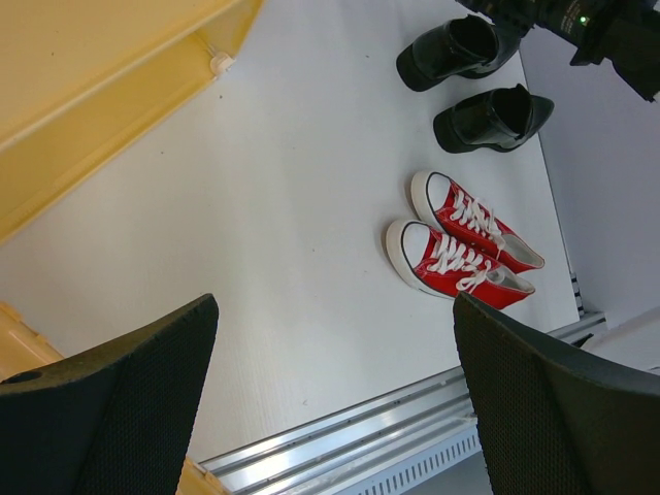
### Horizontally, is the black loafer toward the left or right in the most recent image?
right

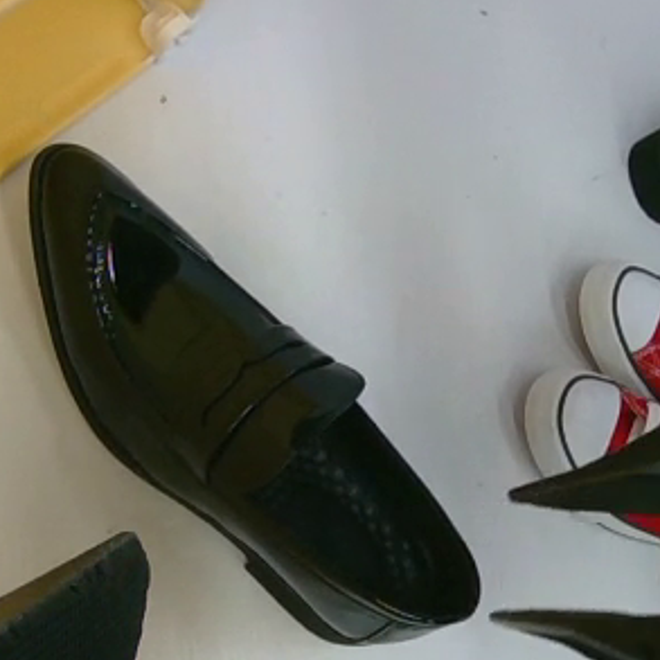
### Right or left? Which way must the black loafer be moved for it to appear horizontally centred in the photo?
right

